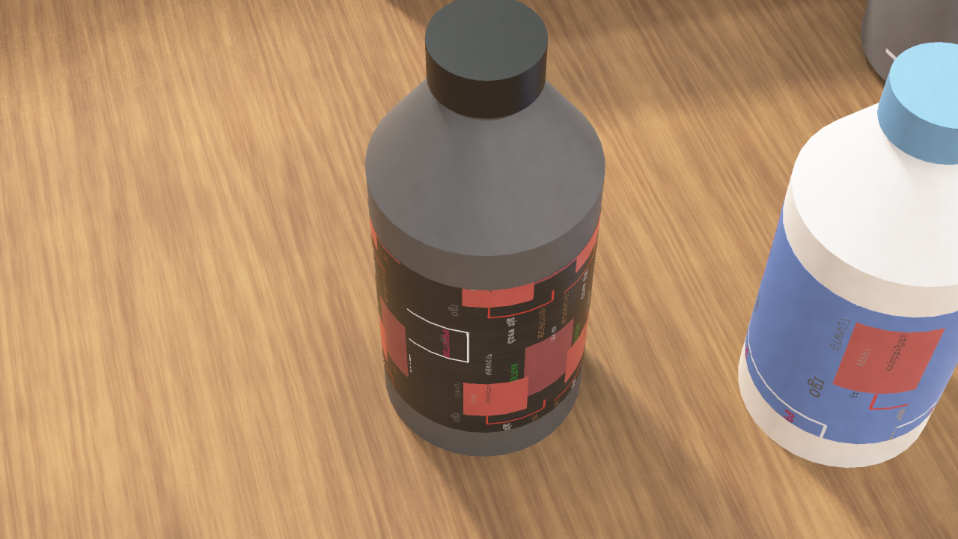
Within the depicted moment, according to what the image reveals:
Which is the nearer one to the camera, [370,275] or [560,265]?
[560,265]

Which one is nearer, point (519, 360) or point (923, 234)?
point (923, 234)

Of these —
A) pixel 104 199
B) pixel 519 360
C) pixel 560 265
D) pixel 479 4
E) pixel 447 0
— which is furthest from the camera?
pixel 447 0

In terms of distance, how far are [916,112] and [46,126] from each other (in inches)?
12.87

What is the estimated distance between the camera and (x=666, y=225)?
490 millimetres

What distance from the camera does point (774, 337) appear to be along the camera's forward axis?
0.407 meters

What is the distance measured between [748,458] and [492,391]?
0.090 metres

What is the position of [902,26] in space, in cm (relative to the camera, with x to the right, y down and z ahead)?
(15.6, -8.9, 50.3)

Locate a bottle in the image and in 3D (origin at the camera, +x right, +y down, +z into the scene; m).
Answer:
(484, 235), at (0.001, -0.009, 0.348)

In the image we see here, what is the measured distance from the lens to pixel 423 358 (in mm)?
398

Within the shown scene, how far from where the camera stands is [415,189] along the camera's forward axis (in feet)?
1.150

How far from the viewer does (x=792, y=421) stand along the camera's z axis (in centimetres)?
42.2

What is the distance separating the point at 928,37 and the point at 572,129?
20.2cm

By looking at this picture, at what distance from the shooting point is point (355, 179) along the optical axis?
1.649 ft

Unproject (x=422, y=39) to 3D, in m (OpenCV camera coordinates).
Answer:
(-0.023, -0.092, 0.547)

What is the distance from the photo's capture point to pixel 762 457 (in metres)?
0.433

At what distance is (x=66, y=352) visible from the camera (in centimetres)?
45.6

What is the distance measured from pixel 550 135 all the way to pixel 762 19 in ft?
0.781
